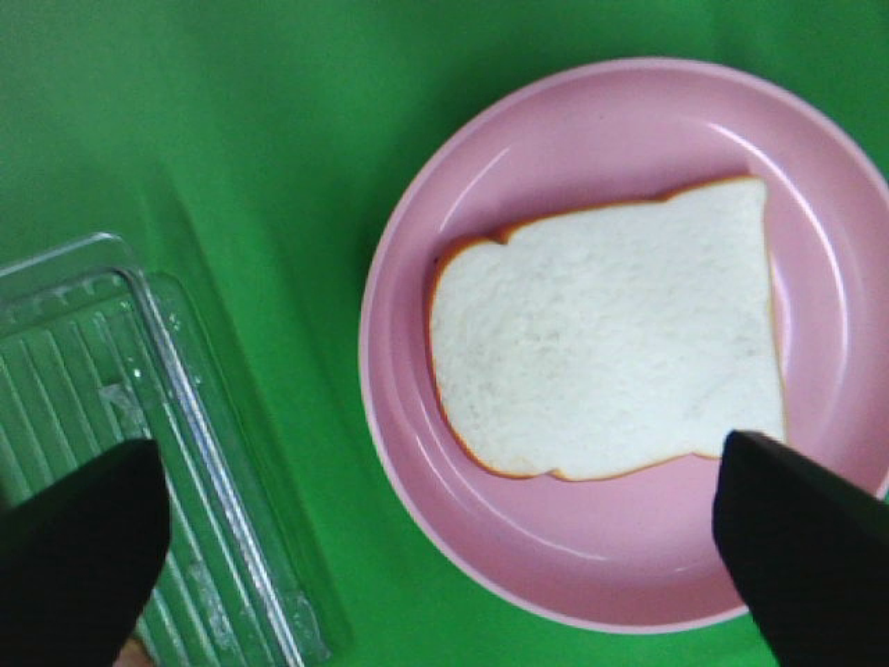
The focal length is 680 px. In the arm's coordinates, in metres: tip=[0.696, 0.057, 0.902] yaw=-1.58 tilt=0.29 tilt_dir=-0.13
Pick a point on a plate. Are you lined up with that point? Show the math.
Plate: at (613, 555)
Where the gripper would land: (420, 354)
Gap right in the image ≈ 0.080 m
Gap up in the image ≈ -0.081 m
Image right, in the arm's axes = (cos(yaw), sin(yaw)) = (cos(-1.58), sin(-1.58)) = (-0.009, -1.000)
Image up, in the arm's axes = (-sin(yaw), cos(yaw)) = (1.000, -0.009)
Move = gap right × image right + gap up × image up = 0.080 × (-0.009, -1.000) + (-0.081) × (1.000, -0.009) = (-0.082, -0.079) m
Target = tip + move = (0.696, 0.057) + (-0.082, -0.079) = (0.614, -0.022) m
Length of the move = √((-0.082)² + (-0.079)²) = 0.114 m
Lined up (within 0.02 m)? 0.114 ≥ 0.02, so no
